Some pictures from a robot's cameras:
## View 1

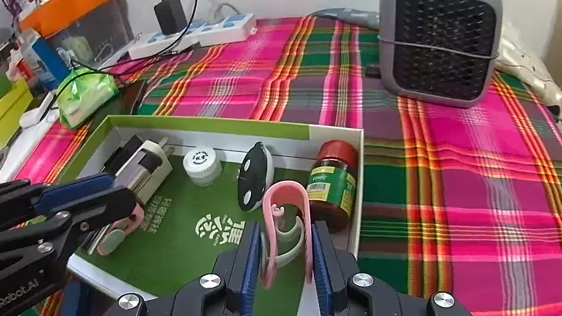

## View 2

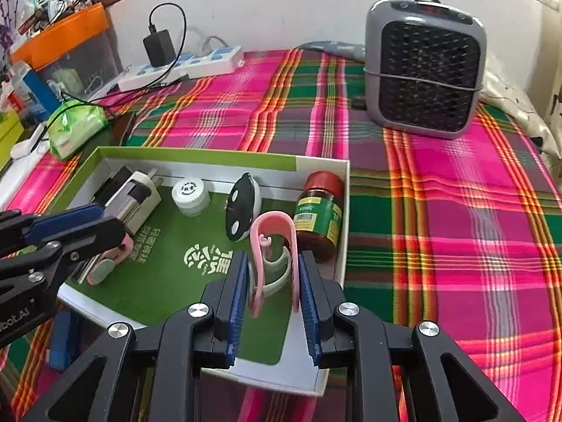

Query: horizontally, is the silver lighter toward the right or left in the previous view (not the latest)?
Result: Left.
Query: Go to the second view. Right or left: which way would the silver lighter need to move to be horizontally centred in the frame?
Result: Right.
